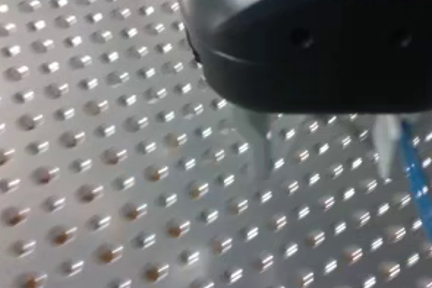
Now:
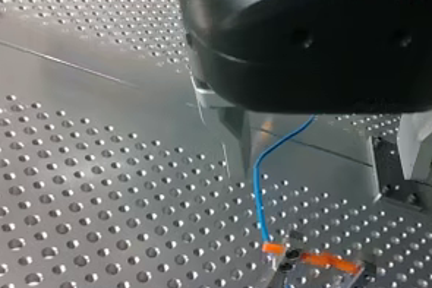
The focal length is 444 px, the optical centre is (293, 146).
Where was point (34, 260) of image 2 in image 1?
out of view
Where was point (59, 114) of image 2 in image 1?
out of view
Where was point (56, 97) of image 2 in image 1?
out of view
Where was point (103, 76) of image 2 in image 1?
out of view
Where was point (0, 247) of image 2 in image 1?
out of view
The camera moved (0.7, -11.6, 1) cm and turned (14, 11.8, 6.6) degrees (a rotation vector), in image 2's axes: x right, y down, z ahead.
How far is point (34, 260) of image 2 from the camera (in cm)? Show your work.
Same point in image 1: out of view, so can't triangulate
Depth by eye ≈ 27.5 cm
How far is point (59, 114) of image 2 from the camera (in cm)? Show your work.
Same point in image 1: out of view, so can't triangulate
Depth by eye ≈ 37.3 cm
